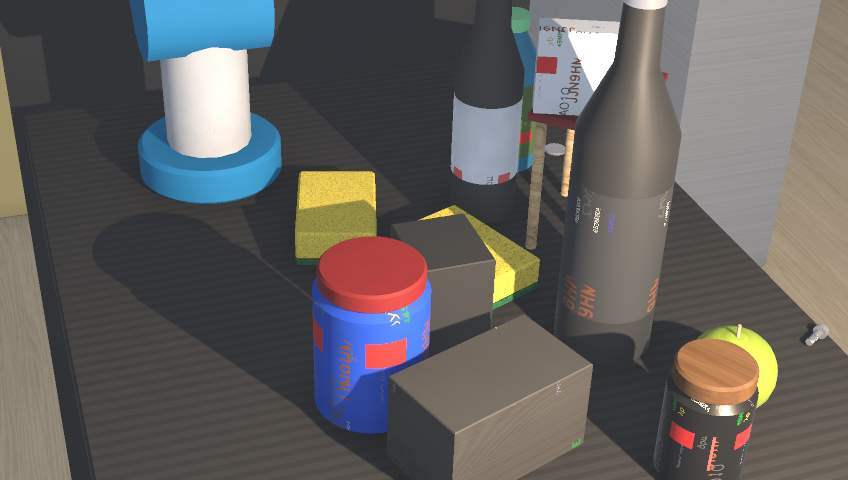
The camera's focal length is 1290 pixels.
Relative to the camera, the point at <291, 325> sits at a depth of 102.6 cm.
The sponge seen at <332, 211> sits 110.9 cm from the camera.
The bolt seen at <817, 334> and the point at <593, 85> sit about 26.6 cm from each other.
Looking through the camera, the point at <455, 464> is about 83.1 cm away.
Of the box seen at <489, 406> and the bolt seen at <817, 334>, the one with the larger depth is the bolt.
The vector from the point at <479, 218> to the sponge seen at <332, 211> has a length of 13.8 cm.
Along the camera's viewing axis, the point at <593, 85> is 103.0 cm out.
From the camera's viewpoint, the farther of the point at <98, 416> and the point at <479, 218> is the point at <479, 218>.
